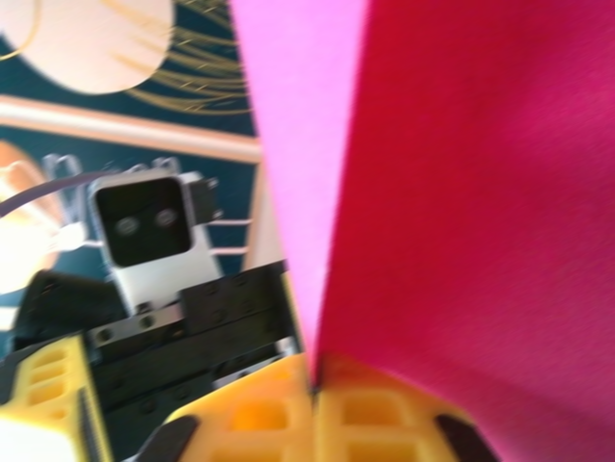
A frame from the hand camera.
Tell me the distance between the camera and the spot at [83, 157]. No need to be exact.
Approximately 615 millimetres
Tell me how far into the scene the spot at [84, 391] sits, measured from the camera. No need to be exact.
Approximately 127 millimetres
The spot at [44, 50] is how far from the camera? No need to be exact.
Approximately 568 millimetres
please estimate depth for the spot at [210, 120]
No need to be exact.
Approximately 637 millimetres
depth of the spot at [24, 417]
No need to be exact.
Approximately 112 millimetres
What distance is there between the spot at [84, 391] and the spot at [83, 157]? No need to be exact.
Approximately 595 millimetres
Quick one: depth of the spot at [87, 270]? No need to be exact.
Approximately 641 millimetres
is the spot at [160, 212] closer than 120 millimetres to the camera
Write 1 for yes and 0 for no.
0
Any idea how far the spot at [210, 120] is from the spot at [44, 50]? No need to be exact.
Approximately 260 millimetres
